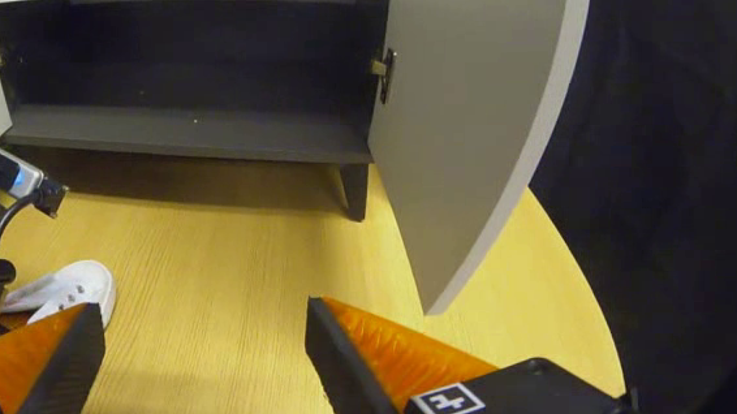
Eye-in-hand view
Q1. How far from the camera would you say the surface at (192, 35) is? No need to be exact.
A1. Around 0.60 m.

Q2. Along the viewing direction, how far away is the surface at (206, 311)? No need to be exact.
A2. Around 0.41 m.

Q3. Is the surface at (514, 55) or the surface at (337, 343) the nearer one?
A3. The surface at (337, 343).

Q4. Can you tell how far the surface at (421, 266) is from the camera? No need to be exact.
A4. Around 0.33 m.

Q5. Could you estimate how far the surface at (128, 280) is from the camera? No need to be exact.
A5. Around 0.40 m.

